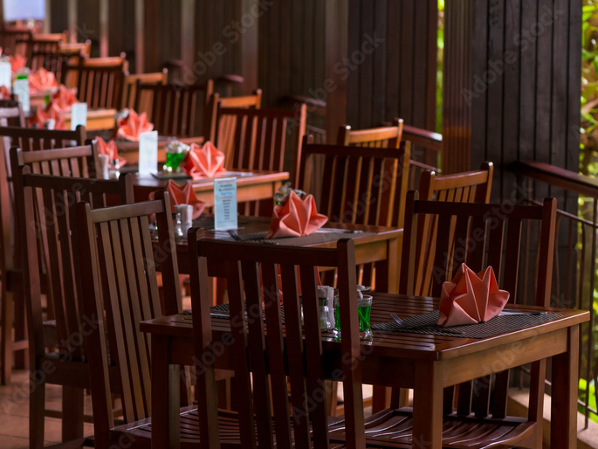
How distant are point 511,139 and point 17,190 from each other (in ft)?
7.75

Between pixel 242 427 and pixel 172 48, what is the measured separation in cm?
1538

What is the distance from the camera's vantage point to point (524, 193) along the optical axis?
7.84 m

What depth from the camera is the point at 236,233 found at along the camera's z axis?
6581 mm

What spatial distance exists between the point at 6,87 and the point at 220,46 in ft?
9.09

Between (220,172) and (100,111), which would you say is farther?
(100,111)

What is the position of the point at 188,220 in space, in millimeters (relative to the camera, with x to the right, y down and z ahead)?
(-355, -13, 6695)

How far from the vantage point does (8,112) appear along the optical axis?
347 inches

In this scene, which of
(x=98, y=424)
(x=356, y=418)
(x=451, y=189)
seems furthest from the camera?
(x=451, y=189)

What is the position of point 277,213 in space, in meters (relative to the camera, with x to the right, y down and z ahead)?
(-0.07, -0.03, 6.38)

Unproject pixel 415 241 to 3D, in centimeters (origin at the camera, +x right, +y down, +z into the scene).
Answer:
(32, 5, 581)

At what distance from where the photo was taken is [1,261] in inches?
317

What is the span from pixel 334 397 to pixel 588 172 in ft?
29.1

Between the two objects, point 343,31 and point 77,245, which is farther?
point 343,31

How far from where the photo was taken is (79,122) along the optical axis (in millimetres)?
10321

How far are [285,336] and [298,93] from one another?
9.70 metres

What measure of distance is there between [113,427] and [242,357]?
1.05 metres

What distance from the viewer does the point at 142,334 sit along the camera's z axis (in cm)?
528

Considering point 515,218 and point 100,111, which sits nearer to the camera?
point 515,218

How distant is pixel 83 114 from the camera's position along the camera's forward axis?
33.7 feet

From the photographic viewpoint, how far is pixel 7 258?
799 centimetres

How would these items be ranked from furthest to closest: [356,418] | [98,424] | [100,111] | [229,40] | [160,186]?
[229,40], [100,111], [160,186], [98,424], [356,418]

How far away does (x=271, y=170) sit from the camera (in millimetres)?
9247
